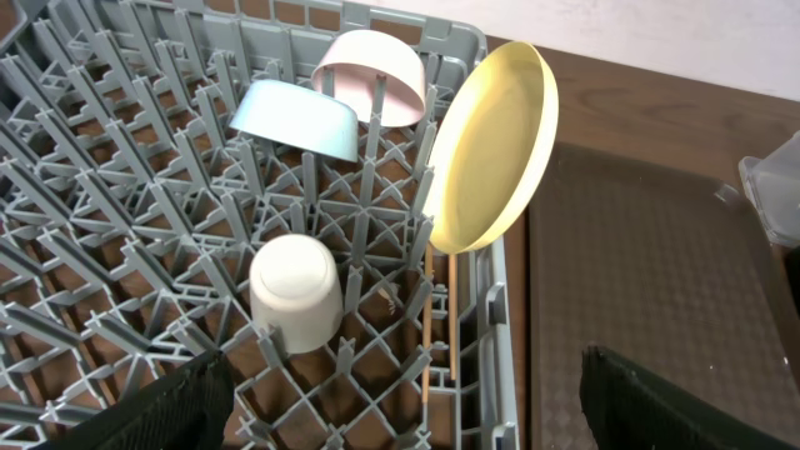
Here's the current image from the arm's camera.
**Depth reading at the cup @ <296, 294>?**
26.3 centimeters

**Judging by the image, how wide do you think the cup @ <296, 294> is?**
6.0 centimeters

